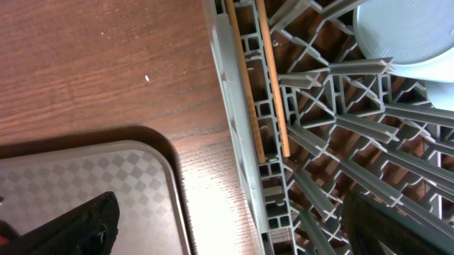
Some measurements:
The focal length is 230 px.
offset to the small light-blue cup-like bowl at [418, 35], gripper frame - Right: 12.9 centimeters; up: 6.3 centimeters; forward: 9.3 centimeters
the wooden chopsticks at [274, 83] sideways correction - Right: 4.8 centimeters
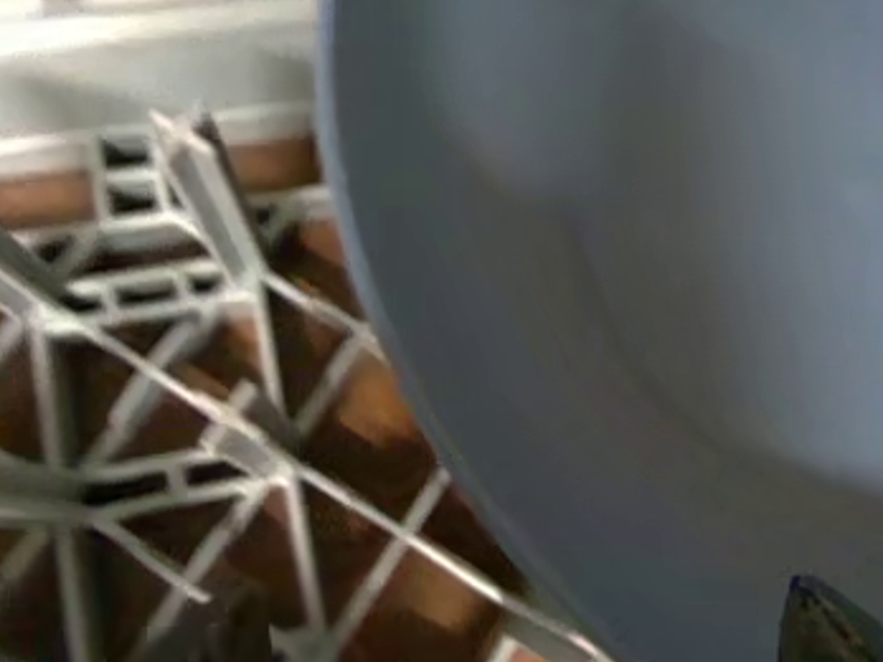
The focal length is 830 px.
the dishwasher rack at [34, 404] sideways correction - Left: 12.2 centimeters
